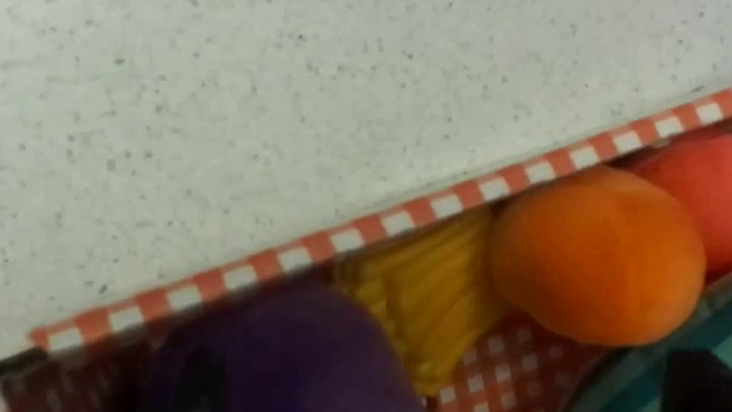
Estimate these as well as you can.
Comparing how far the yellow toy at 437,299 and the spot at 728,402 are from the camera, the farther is the yellow toy at 437,299.
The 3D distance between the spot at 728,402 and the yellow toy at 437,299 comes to 10.9 centimetres.
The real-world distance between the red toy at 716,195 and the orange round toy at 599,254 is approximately 4.6 centimetres.
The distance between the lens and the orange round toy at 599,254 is 21.9 centimetres.
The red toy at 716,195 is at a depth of 24.1 centimetres.
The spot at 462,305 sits 24.7 centimetres from the camera.
